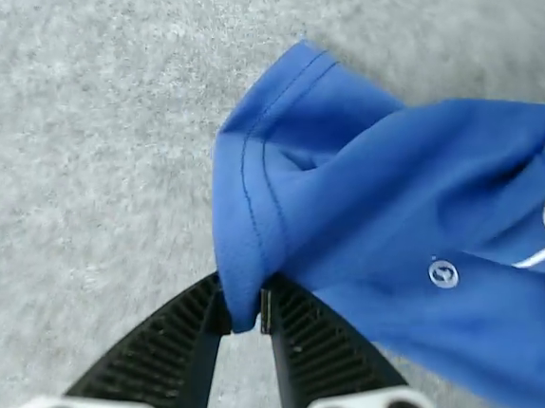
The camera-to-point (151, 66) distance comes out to 205 millimeters.
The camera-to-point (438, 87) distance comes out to 185 millimeters.
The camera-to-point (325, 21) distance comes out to 189 millimeters.
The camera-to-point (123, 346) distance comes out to 92 millimeters.
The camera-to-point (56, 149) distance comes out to 220 millimeters.
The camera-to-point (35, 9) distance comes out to 208 millimeters.
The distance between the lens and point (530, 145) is 145 millimeters.
